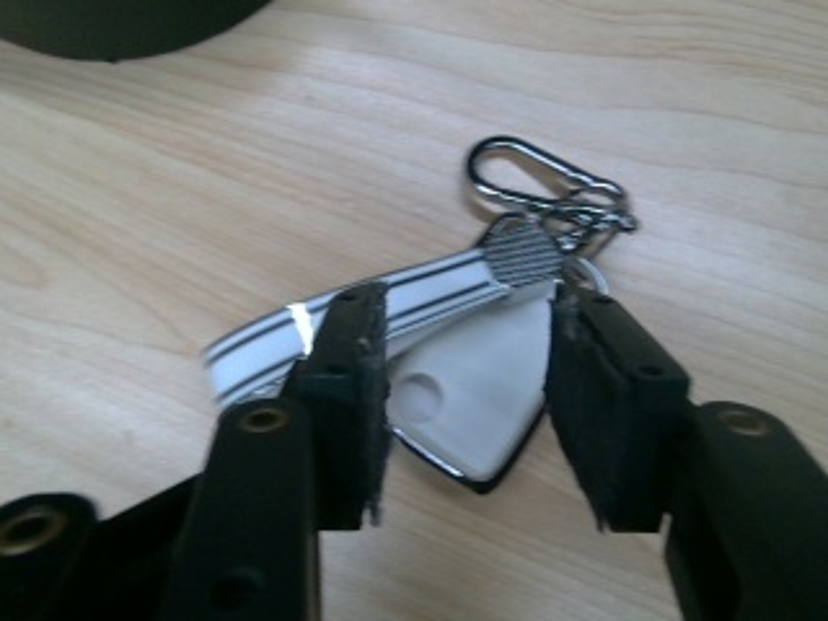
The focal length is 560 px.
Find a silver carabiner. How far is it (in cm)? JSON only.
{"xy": [591, 210], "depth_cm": 14.5}
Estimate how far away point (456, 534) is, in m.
0.15
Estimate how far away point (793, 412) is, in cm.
15.3
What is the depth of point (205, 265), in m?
0.16
